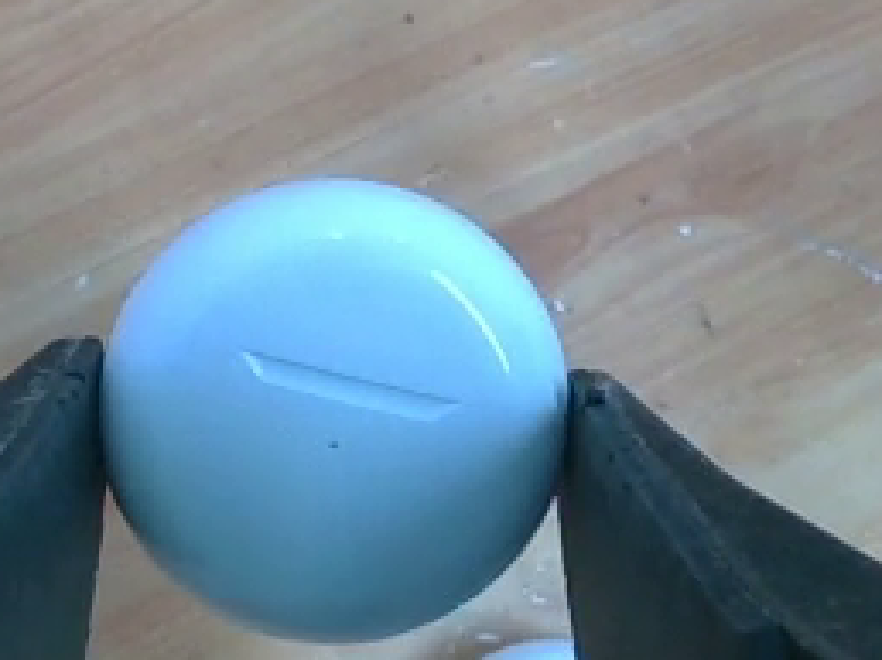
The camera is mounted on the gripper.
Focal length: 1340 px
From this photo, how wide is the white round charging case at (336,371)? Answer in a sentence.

It's about 0.046 meters across.

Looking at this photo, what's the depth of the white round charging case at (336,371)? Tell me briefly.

0.129 meters.

